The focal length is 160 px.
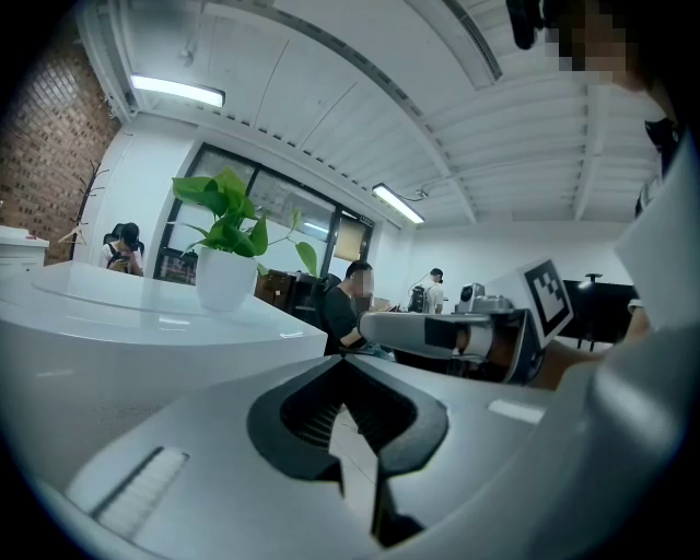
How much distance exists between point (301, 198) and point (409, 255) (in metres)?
2.46

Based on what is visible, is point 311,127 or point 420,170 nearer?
point 311,127

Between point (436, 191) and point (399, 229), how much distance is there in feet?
4.62

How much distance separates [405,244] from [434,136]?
2320 millimetres

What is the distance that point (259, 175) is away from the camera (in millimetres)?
2137

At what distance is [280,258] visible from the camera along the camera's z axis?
2504 millimetres

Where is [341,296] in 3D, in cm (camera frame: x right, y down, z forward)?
(-3.8, 13.8, 117.7)

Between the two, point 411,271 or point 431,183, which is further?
point 411,271

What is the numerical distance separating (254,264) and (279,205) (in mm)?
2619

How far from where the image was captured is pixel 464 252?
2.59 metres

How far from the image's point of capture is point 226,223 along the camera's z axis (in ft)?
0.63

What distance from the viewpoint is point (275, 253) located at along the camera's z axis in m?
2.45

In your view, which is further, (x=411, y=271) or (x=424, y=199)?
(x=411, y=271)

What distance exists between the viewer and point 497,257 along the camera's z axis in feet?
7.01

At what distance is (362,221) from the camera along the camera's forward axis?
3.31 m

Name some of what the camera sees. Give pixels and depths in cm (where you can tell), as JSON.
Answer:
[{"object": "plant", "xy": [226, 236], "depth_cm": 20.0}, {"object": "table", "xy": [131, 327]}]

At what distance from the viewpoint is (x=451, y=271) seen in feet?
8.93

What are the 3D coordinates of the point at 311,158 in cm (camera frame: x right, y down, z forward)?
(-54.6, -182.7, 217.2)
